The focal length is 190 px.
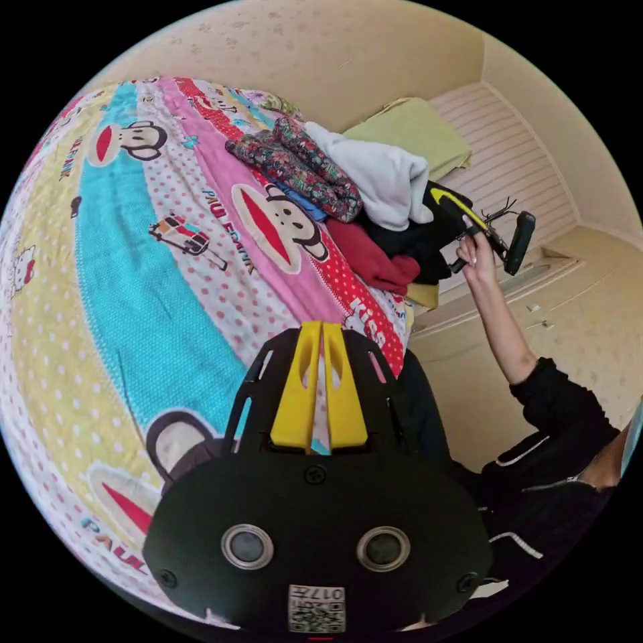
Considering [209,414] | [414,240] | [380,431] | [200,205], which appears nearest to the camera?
[380,431]

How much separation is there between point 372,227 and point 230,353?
1.392ft

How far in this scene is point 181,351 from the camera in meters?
0.14

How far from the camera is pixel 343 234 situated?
15.02 inches

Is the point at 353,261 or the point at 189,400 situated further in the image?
the point at 353,261

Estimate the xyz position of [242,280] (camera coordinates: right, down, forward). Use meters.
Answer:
(-0.095, -0.057, 0.204)

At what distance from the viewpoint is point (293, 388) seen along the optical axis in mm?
80

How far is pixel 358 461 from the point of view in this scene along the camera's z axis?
5.0 cm

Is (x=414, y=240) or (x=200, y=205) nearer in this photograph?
(x=200, y=205)

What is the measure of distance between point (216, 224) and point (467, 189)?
2140mm

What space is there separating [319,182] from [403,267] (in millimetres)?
277

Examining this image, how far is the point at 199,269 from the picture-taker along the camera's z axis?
0.17 m

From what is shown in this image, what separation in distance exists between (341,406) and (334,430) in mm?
11

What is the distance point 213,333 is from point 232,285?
60 mm

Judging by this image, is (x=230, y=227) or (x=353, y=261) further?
(x=353, y=261)

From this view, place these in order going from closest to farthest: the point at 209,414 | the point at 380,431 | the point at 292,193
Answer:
1. the point at 380,431
2. the point at 209,414
3. the point at 292,193

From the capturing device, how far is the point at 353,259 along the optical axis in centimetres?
37.3

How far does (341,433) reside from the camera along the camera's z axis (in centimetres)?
6.4

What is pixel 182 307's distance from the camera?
147 millimetres

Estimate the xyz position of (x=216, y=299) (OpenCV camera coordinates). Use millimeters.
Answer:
(-111, -31, 175)

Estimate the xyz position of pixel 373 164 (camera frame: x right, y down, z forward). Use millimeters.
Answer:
(93, -307, 267)

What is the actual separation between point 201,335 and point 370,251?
0.35m

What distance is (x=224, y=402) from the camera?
146 millimetres
